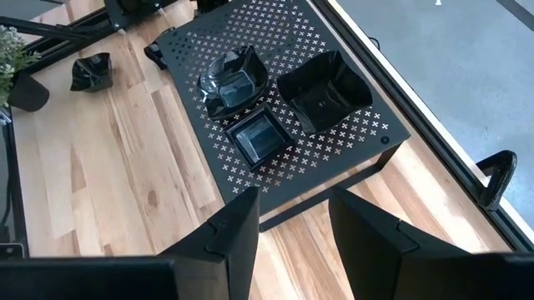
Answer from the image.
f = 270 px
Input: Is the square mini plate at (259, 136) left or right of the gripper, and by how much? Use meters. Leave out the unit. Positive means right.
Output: -0.027
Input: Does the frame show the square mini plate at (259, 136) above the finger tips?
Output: yes
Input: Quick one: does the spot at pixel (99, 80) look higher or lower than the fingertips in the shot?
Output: higher
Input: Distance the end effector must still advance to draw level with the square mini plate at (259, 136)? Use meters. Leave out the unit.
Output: 0.218
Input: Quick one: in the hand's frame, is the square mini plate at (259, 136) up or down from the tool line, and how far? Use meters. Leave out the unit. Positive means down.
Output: 0.043
